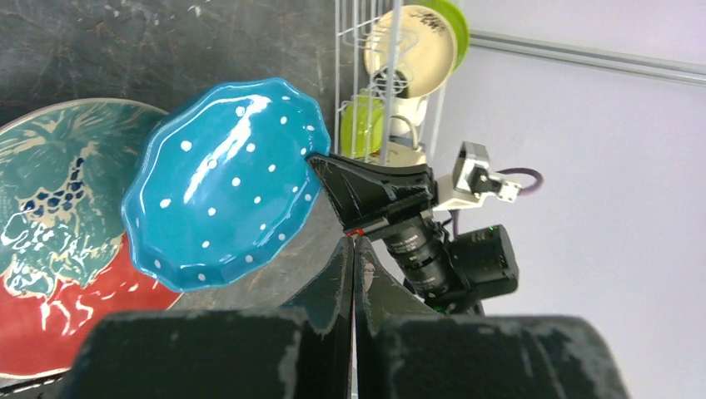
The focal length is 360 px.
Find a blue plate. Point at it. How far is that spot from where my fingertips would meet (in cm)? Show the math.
Where the fingertips would meet: pixel (353, 246), depth ~ 14.9 cm
Blue plate: pixel (221, 194), depth ~ 29.9 cm
Ahead = object depth - fingertip depth = 29.9 - 14.9 = 15.0 cm
Right of the fingertips ~ -11.2 cm
Down from the fingertips ~ -2.4 cm
Distance = sqrt(ahead**2 + right**2 + down**2) = sqrt(15.0**2 + (-11.2)**2 + (-2.4)**2) = 18.9 cm
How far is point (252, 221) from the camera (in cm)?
33.9
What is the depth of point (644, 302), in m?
0.697
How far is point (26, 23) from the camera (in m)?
0.213
